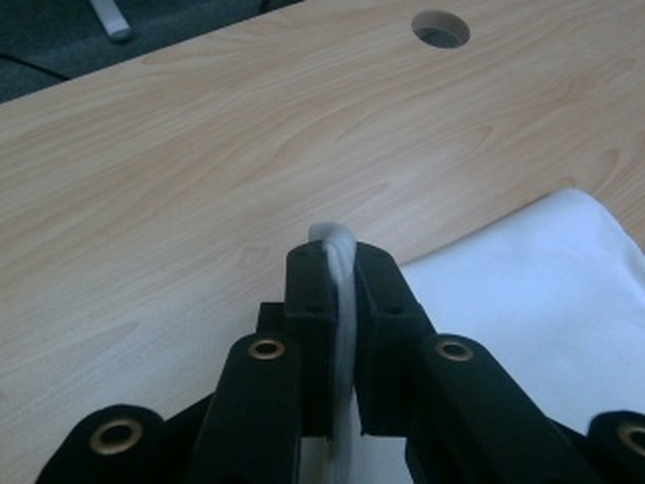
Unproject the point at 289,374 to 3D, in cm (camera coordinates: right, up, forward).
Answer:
(-0.5, -2.0, 6.5)

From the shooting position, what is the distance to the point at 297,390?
0.062 m

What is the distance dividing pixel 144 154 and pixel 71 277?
0.094 m

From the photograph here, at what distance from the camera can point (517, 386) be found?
0.062 metres

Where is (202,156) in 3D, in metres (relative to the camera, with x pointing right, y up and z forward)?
(-0.081, 0.057, 0.289)

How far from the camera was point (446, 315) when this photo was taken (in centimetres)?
24.6

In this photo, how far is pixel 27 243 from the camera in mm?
246

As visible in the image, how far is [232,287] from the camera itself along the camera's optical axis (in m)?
0.248

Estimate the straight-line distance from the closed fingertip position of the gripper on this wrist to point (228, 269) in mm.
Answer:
150

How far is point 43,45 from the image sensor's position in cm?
128.8

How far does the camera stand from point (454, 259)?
0.878 ft

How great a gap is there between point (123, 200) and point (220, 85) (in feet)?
0.381

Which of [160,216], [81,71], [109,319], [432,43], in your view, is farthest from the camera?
[81,71]

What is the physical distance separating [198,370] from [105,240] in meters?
0.098

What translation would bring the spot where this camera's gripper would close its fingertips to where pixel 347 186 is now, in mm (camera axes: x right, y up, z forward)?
(14, 44, 176)

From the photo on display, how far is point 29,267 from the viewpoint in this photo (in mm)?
239

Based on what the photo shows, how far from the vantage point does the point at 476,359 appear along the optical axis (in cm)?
6.8

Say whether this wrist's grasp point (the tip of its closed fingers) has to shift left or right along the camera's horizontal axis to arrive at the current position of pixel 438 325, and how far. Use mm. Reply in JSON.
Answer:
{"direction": "right", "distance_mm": 61}

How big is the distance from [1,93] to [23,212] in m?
1.253

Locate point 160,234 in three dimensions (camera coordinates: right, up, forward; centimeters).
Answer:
(-9.8, 0.4, 25.8)

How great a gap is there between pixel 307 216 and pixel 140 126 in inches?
5.33

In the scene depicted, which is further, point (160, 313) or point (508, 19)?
point (508, 19)

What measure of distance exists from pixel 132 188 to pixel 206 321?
4.06 inches

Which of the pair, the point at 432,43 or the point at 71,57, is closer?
the point at 432,43

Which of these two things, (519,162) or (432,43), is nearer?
(519,162)

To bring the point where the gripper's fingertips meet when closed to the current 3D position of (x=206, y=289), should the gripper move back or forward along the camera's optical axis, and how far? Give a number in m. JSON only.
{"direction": "forward", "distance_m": 0.132}

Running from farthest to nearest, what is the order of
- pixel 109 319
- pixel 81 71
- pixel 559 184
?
pixel 81 71 → pixel 559 184 → pixel 109 319
